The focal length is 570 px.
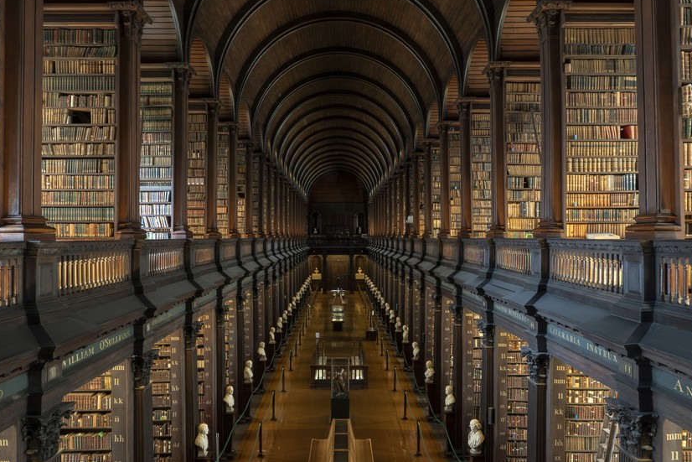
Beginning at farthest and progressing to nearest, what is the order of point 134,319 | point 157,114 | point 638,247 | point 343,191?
point 343,191, point 157,114, point 134,319, point 638,247

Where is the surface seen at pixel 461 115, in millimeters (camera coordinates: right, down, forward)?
(2500, -2511, 12504)

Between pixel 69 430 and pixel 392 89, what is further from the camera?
pixel 392 89

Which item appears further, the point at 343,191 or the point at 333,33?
the point at 343,191

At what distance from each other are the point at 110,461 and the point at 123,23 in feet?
19.2

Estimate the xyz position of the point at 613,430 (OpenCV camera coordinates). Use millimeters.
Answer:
(3037, 2263, 6526)

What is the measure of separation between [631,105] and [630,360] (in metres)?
4.92

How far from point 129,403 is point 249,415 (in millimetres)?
7957

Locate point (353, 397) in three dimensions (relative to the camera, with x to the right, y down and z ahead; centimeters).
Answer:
(22, 463, 1590)

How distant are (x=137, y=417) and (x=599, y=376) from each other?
206 inches

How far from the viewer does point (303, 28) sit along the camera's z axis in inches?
708

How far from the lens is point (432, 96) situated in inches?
688

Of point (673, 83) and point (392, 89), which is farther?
point (392, 89)

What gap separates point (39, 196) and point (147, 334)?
2.66 m

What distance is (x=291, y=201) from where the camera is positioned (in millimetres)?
38571

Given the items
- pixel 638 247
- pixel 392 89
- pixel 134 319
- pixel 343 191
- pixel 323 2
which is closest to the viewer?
pixel 638 247

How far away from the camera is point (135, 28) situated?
25.8 feet

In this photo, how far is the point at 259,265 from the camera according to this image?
56.5 feet

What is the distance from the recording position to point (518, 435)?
9406 millimetres

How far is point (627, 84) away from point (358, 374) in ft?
38.0

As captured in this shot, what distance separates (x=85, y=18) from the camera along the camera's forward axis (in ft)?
26.0

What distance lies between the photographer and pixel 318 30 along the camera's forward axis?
19.0 metres

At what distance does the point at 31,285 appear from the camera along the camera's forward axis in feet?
15.0
